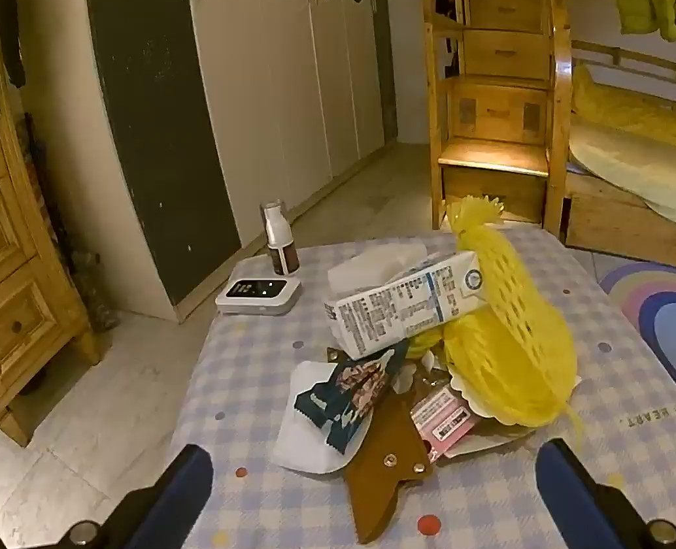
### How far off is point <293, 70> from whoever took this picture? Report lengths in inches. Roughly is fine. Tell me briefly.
The depth of point <293, 70> is 62 in.

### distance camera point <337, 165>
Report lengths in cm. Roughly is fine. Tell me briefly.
The camera sees point <337, 165> at a depth of 207 cm.

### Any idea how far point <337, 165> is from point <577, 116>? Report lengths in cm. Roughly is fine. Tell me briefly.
A straight line from point <337, 165> to point <577, 116> would be 125 cm long.

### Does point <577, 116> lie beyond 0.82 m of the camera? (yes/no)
Yes.

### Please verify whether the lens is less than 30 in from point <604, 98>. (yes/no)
No.

